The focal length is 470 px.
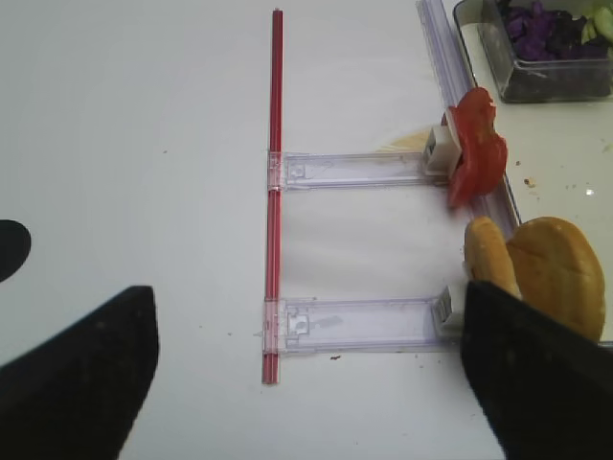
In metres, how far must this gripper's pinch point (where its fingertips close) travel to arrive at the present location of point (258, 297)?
0.231

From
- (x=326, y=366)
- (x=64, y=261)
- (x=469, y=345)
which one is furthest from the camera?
(x=64, y=261)

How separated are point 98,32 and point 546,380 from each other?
0.562 m

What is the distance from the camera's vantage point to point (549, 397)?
8.2 centimetres

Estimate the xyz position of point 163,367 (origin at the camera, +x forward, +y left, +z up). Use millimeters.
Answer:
(322, 99, -109)

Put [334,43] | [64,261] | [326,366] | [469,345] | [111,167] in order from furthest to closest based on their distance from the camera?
[334,43], [111,167], [64,261], [326,366], [469,345]

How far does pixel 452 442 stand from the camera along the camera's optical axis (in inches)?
11.53

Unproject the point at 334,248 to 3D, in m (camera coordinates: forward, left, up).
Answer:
(0.366, -0.021, -0.032)

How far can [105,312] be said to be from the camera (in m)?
0.099

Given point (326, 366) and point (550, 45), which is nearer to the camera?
point (326, 366)

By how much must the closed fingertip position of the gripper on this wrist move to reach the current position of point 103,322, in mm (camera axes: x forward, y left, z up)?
(-26, 42, 5)

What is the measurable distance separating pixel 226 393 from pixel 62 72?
1.219 ft

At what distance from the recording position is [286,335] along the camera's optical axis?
330mm

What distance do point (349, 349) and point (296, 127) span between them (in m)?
0.208

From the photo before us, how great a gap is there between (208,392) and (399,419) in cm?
12.6

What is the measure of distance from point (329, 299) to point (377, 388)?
6.9 centimetres

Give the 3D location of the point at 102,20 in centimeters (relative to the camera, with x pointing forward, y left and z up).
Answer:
(53.1, 23.0, 21.0)

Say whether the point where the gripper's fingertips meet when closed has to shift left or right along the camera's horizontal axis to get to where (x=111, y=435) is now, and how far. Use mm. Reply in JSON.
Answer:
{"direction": "left", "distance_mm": 41}

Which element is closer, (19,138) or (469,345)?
(469,345)

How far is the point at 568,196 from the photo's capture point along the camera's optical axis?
38.4 cm

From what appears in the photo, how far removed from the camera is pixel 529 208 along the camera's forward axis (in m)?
0.379

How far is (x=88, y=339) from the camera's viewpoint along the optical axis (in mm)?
88

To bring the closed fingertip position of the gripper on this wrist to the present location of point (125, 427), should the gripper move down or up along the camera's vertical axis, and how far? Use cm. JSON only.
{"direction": "down", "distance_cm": 2.0}

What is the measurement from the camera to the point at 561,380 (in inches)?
3.08

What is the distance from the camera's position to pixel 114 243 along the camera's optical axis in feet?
1.229

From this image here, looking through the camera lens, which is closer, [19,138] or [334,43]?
[19,138]

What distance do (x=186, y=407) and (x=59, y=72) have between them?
368mm
